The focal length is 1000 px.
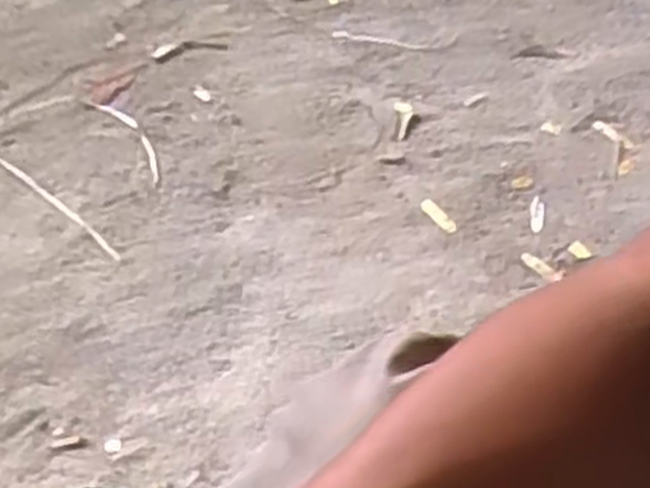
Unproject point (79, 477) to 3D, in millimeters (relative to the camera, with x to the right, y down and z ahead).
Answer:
(-224, 213, 932)

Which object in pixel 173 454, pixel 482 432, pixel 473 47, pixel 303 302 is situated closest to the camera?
pixel 482 432

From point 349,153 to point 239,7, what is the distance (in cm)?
34.6

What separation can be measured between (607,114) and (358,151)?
30.8 cm

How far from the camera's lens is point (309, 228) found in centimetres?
112.5

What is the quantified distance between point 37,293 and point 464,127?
20.95 inches

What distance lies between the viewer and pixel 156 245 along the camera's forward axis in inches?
44.58

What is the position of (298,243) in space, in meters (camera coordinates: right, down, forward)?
(-0.029, -0.001, 1.110)

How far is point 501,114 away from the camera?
47.95 inches

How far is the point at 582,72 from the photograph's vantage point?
126.3 cm

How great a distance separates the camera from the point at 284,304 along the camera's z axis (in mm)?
1055

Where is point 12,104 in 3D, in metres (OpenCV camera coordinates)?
(-0.411, -0.185, 1.321)

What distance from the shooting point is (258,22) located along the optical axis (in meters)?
1.402

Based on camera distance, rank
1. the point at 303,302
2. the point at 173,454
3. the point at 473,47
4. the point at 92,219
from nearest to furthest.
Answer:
the point at 173,454, the point at 303,302, the point at 92,219, the point at 473,47

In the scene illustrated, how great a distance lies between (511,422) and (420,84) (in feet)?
3.261

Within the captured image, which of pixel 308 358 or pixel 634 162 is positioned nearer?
pixel 308 358

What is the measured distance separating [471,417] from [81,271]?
84.5 centimetres

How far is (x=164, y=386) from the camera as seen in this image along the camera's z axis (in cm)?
100.2

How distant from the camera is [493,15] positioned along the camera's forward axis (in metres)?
1.368

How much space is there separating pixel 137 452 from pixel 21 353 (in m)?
0.184

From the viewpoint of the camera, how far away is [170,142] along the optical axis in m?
1.258

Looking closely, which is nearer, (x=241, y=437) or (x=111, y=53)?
(x=241, y=437)

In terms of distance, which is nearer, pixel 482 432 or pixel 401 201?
pixel 482 432
